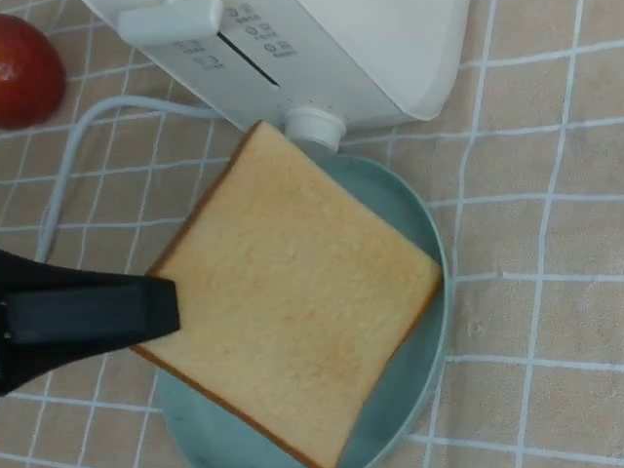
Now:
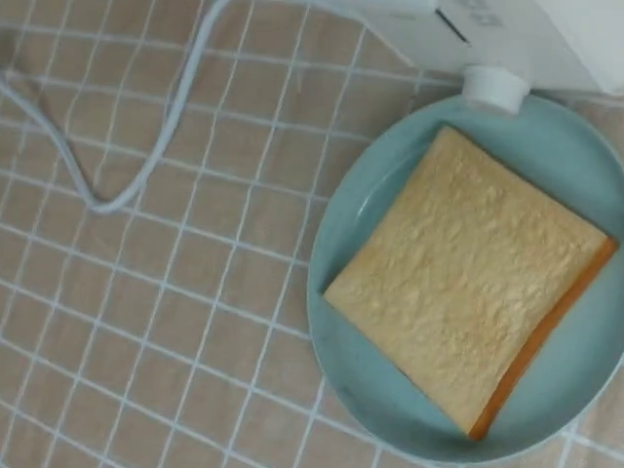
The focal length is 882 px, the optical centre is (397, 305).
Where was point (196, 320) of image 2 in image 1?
[76, 425]
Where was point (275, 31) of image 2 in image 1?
[134, 147]
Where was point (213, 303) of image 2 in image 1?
[91, 404]
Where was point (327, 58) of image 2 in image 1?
[181, 158]
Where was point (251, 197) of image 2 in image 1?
hidden
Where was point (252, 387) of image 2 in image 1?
out of view
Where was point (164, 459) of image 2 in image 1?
out of view
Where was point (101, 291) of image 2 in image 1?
out of view
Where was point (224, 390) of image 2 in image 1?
out of view
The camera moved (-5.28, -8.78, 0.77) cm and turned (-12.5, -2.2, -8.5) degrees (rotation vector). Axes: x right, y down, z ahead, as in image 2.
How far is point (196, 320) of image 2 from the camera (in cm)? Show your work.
In image 1: (76, 425)
Lens distortion: small
Without the rotation = (76, 425) rotated by (12.5, 2.2, 8.5) degrees = (114, 186)
Shift in y = 186 - 320 = -134 px
Pixels from centre = 186 - 305 = -119 px
Depth = (focal length * move down - pixels from centre * move ahead) / shift = (882 * (-8.78) - (-119) * 0.77) / (-134) = (-7743.96 - (-91.63)) / (-134) = -7652.33 / (-134) = 57.1 cm
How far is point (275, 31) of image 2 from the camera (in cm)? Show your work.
In image 1: (134, 147)
Lens distortion: small
Without the rotation = (134, 147) rotated by (12.5, 2.2, 8.5) degrees = (196, -98)
Shift in y = -98 - 31 = -129 px
Pixels from centre = -98 - 305 = -403 px
Depth = (focal length * move down - pixels from centre * move ahead) / shift = (882 * (-8.78) - (-403) * 0.77) / (-129) = (-7743.96 - (-310.31)) / (-129) = -7433.65 / (-129) = 57.6 cm
